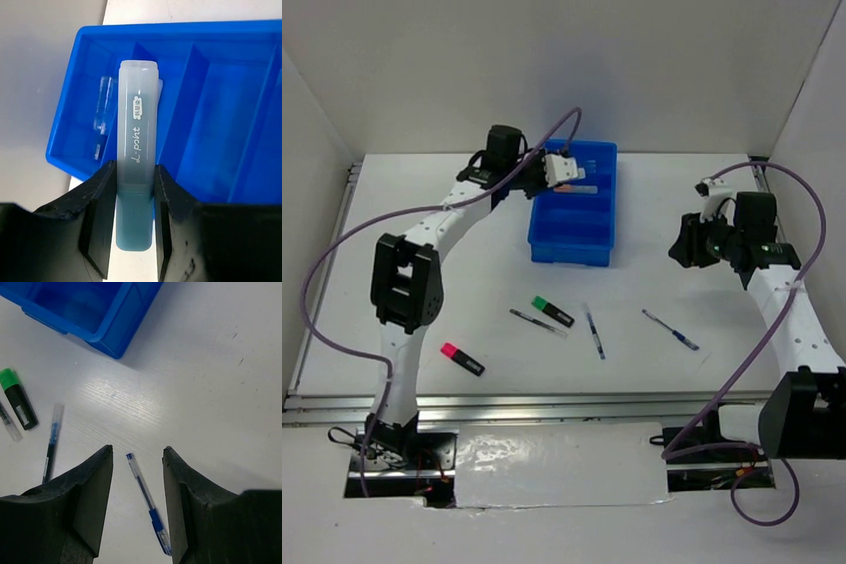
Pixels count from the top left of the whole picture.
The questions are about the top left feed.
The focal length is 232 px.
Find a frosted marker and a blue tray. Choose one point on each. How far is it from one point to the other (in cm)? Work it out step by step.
Frosted marker: at (136, 111), depth ~ 13.0 cm
Blue tray: at (68, 147), depth ~ 34.5 cm
Gap in the image plane ~ 11.2 cm
Depth gap = 34.5 - 13.0 = 21.5 cm
Straight-line distance = sqrt(gap in the image plane**2 + depth gap**2) = sqrt(11.2**2 + 21.5**2) = 24.2 cm
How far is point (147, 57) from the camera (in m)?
0.32
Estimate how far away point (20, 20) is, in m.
0.31
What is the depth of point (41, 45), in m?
0.34
